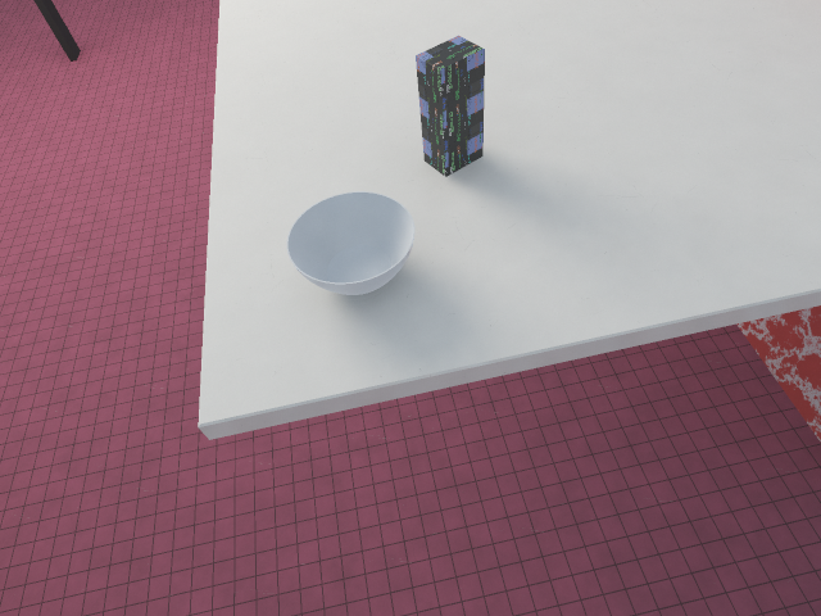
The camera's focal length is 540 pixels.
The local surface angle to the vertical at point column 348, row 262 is 90°.
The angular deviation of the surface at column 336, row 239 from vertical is 37°.
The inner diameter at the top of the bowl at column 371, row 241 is 4.8 inches.
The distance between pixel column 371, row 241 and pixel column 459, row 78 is 7.6 inches.
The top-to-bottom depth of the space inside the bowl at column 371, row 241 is 2.0 inches.
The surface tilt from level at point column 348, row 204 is 69°.
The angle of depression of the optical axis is 52°.
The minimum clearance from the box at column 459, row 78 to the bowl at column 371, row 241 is 4.3 inches.
